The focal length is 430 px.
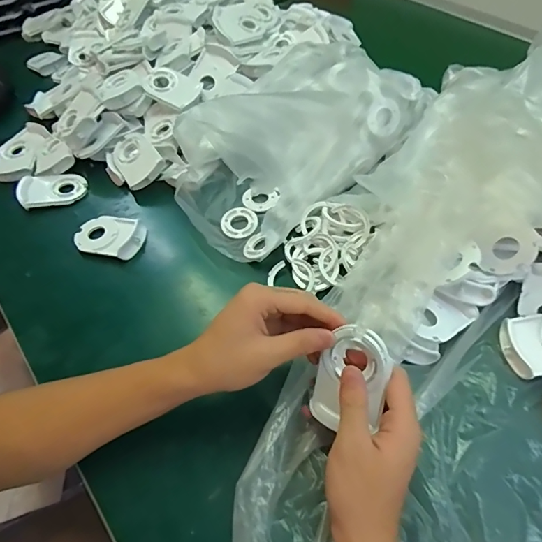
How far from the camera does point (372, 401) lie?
323mm

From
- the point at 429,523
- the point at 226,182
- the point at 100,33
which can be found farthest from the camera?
the point at 100,33

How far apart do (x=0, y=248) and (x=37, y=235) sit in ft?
0.15

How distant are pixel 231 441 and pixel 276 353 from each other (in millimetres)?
112

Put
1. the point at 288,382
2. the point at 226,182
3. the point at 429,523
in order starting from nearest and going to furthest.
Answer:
1. the point at 429,523
2. the point at 288,382
3. the point at 226,182

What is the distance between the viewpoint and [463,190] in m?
0.37

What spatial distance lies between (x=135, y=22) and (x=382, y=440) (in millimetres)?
766

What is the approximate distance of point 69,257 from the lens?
0.51 meters

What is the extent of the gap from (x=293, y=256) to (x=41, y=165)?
39.6 centimetres

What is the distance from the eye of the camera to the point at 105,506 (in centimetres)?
34.0

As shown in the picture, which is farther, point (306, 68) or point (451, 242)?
point (306, 68)

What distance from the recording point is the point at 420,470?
1.129 ft

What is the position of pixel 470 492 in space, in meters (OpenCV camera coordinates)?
(0.151, 0.168, 0.326)

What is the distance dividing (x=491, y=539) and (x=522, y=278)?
247 millimetres

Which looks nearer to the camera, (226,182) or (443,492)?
(443,492)

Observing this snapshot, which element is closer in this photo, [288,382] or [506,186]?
[288,382]

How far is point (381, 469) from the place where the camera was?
0.28m

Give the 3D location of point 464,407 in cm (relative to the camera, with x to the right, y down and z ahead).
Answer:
(16.9, 12.0, 37.6)

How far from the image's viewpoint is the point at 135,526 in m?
0.34

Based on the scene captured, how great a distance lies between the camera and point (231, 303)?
332mm

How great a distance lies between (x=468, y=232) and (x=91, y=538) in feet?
3.76

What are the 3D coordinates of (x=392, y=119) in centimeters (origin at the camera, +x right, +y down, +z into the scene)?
(15.2, -19.0, 53.9)

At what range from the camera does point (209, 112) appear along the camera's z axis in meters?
0.46
